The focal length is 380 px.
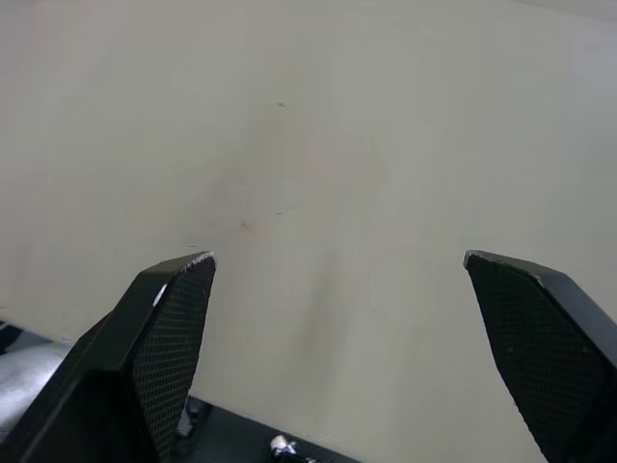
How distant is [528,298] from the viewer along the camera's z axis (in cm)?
7.4

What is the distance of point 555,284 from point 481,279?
0.025m

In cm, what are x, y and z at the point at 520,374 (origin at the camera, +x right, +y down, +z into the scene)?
(4.4, 3.1, 7.8)

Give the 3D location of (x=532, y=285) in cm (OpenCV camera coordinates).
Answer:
(4.3, 1.1, 7.3)

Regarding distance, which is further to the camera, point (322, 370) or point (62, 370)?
point (322, 370)

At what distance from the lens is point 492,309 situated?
3.54 inches

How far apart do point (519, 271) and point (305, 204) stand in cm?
16.9

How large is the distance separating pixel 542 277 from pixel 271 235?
0.169 metres

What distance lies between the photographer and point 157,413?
0.064 m

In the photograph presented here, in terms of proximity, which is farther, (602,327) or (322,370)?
(322,370)

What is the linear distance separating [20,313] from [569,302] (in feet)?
0.845

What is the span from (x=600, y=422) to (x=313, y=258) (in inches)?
6.64

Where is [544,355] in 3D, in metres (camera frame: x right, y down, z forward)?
(0.044, 0.024, 0.070)

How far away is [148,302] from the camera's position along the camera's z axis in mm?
66

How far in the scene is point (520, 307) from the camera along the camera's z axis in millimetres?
77

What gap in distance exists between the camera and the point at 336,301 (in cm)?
21.0

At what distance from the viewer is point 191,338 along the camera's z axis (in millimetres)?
81

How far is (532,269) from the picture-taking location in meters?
0.076

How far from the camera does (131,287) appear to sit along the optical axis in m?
0.069
